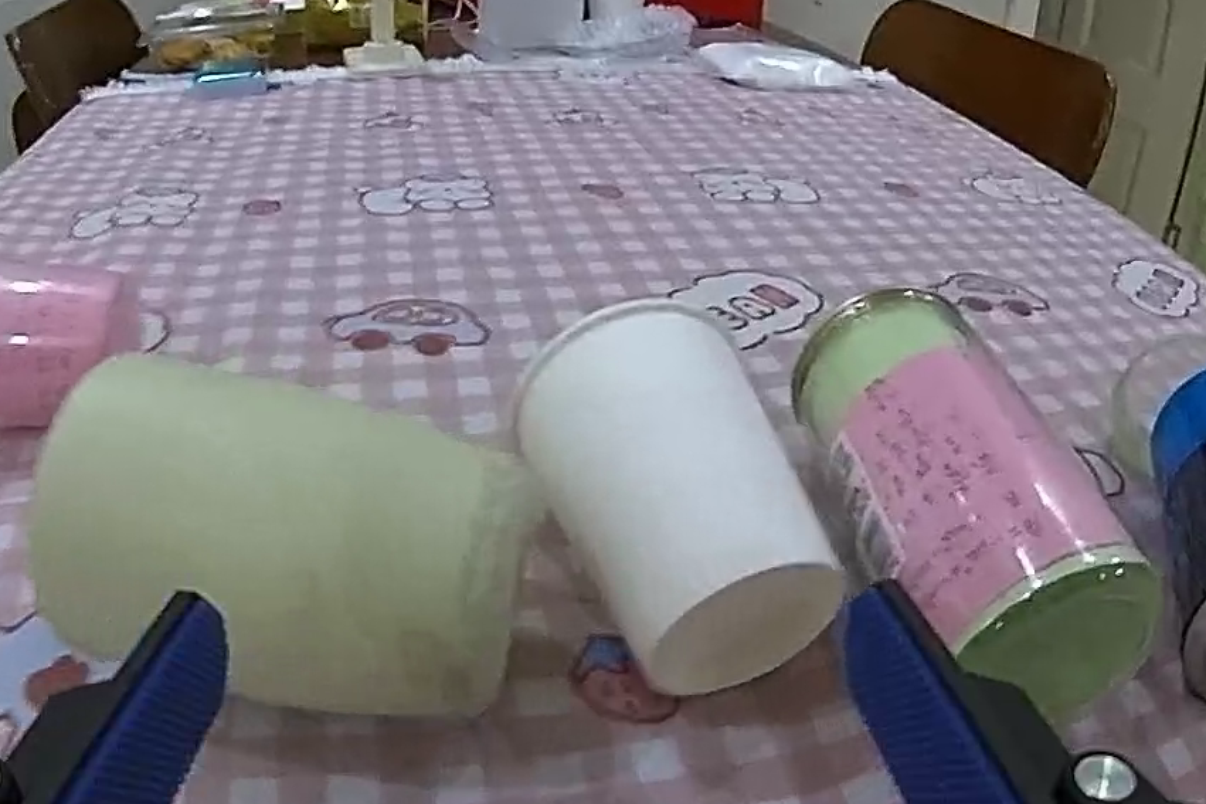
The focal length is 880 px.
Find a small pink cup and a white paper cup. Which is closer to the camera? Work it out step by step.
Small pink cup: at (30, 343), depth ≈ 26.3 cm
White paper cup: at (675, 492), depth ≈ 20.0 cm
Comparison: 20.0 < 26.3
Answer: white paper cup
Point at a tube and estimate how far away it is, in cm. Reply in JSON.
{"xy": [979, 492], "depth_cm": 18.5}
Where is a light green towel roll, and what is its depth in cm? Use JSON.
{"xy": [271, 535], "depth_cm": 16.8}
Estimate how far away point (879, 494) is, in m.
0.212
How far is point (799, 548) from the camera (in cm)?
18.7
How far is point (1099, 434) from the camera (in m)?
0.308
